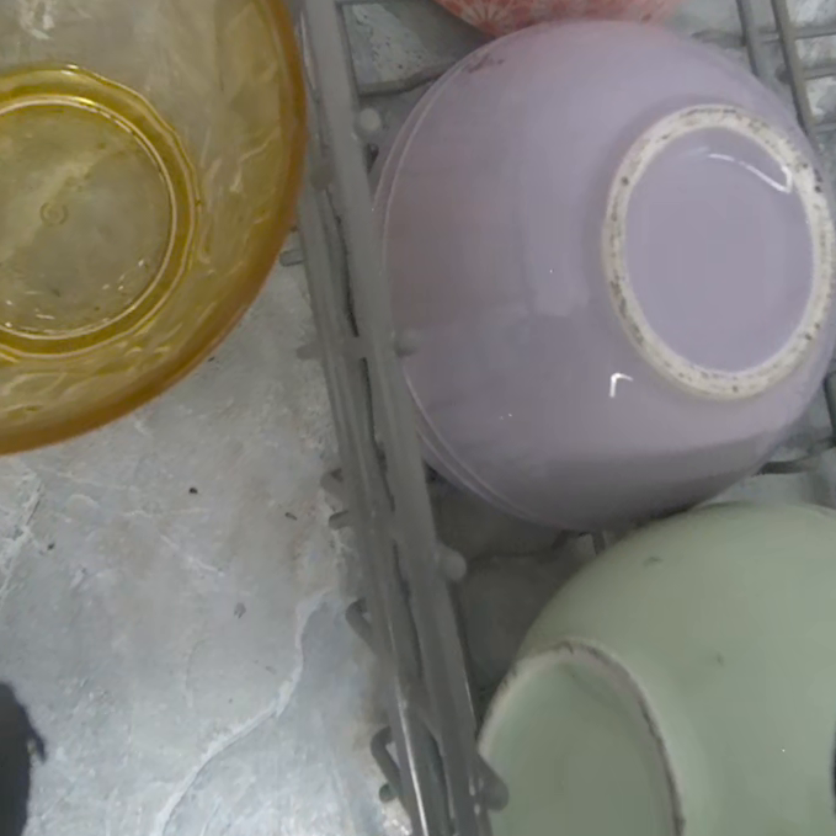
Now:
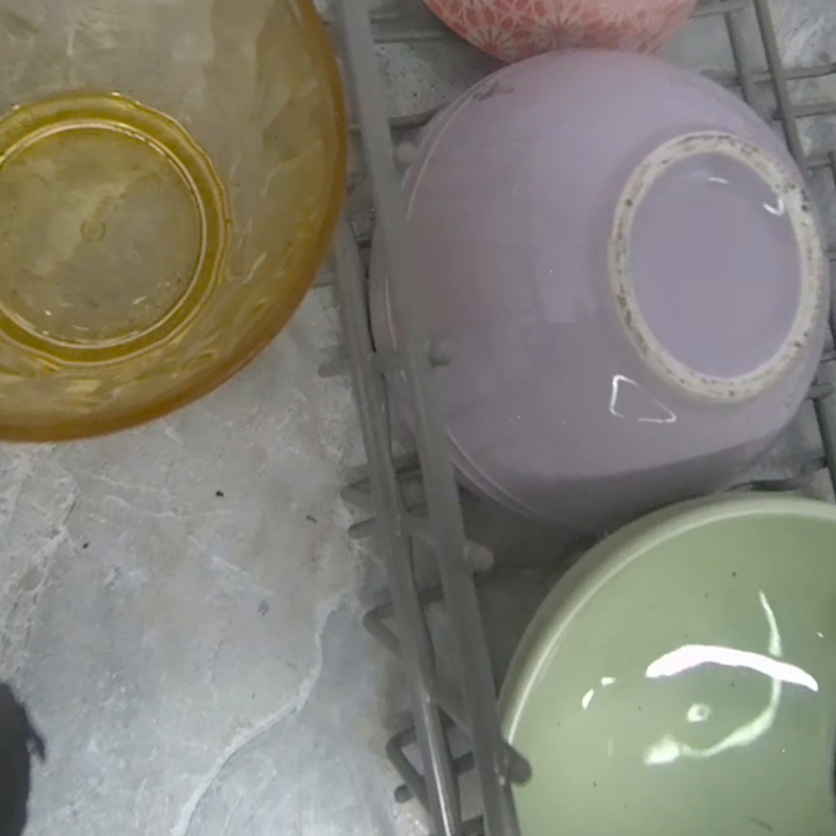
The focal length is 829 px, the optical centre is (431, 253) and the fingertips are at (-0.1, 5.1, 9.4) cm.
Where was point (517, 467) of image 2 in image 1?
[506, 466]
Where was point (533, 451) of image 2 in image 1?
[523, 450]
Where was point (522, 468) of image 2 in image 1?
[511, 467]
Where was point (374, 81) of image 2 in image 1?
[336, 46]
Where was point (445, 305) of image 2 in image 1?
[426, 292]
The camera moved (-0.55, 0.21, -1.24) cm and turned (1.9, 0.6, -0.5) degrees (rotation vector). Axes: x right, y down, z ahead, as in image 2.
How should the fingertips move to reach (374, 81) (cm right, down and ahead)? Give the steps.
In image 1: (336, 46)
Lens distortion: small
Corrected for the turn = (336, 46) rotated by (-1.9, -0.6, 0.5) degrees = (330, 74)
Parallax in x = 330 - 374 = -44 px
Pixels from centre = 330 - 431 = -101 px
Depth = (focal length × move right - pixels from centre × move ahead) / parallax = (829 × (-0.55) - (-101) × (-1.24)) / (-44) = (-455.95 - 125.24) / (-44) = -581.19 / (-44) = 13.2 cm
Right of the camera = (x - centre x) × depth / focal length = (374 - 431) × 13.2 / 829 = -0.9 cm
Down from the camera = (y - centre y) × depth / focal length = (81 - 253) × 13.2 / 829 = -2.7 cm
Offset = (right, down, depth) - fingertips = (-0.9, -2.7, 13.2) - (-0.1, 5.1, 9.4) = (-0.8, -7.8, 3.8) cm
Would closing now pinch that exact spot? no
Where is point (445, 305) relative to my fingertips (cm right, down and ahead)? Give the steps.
In image 1: (426, 292)
Lens distortion: small
Corrected for the turn = (426, 292) rotated by (-1.9, -0.6, 0.5) degrees = (417, 320)
Parallax in x = 417 - 445 = -28 px
Pixels from centre = 417 - 431 = -14 px
Depth = (focal length × move right - pixels from centre × move ahead) / parallax = (829 × (-0.55) - (-14) × (-1.24)) / (-28) = (-455.95 - 17.36) / (-28) = -473.31 / (-28) = 16.9 cm
Right of the camera = (x - centre x) × depth / focal length = (445 - 431) × 16.9 / 829 = 0.3 cm
Down from the camera = (y - centre y) × depth / focal length = (305 - 253) × 16.9 / 829 = 1.1 cm
Offset = (right, down, depth) - fingertips = (0.3, 1.1, 16.9) - (-0.1, 5.1, 9.4) = (0.4, -4.0, 7.5) cm
Would closing now pinch that exact spot? no
